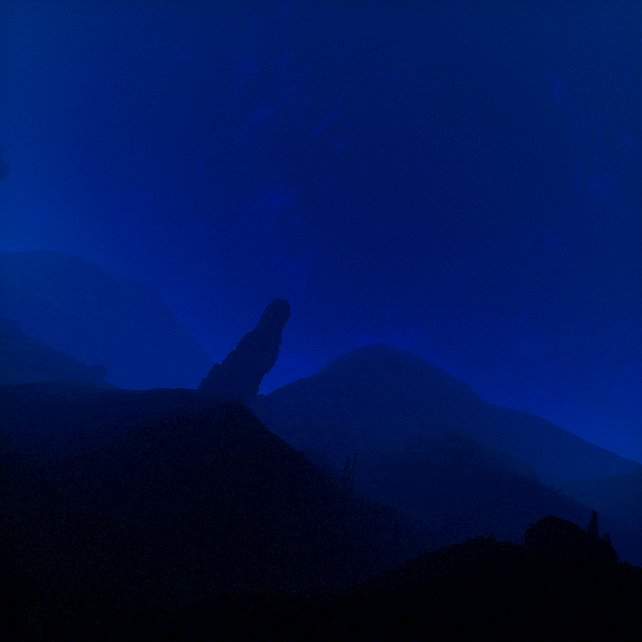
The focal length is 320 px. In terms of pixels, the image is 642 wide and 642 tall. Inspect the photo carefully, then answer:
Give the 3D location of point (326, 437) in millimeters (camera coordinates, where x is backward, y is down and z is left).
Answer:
(-70500, 25666, -1212)

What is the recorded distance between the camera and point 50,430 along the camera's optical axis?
38719 millimetres

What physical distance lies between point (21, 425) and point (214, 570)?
113ft

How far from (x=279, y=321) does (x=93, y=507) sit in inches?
2141

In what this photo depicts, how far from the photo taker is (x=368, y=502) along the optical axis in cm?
3766

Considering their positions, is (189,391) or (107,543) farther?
(189,391)

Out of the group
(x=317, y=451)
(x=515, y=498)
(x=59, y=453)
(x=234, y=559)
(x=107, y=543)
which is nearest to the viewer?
(x=107, y=543)

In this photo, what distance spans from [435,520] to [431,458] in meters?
13.2

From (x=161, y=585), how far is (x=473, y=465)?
4827 centimetres

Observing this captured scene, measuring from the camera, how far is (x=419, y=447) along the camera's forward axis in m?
64.1

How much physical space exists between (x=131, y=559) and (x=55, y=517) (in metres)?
5.74

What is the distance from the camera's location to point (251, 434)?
3256cm

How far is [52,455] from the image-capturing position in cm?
3225

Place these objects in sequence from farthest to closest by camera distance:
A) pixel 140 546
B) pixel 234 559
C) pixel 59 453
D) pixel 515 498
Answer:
1. pixel 515 498
2. pixel 59 453
3. pixel 234 559
4. pixel 140 546

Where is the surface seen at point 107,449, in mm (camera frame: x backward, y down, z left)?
(-30359, 12191, 20161)

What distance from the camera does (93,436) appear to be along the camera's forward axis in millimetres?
37094

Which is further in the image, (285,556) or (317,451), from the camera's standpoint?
(317,451)

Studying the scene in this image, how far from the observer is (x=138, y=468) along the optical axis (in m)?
27.4

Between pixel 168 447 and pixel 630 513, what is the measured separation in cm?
6681

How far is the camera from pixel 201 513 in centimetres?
2391

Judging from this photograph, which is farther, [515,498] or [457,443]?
[457,443]

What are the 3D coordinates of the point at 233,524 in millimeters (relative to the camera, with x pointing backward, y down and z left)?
(-23703, 15000, 6481)

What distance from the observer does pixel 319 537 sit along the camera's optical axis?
26031 mm
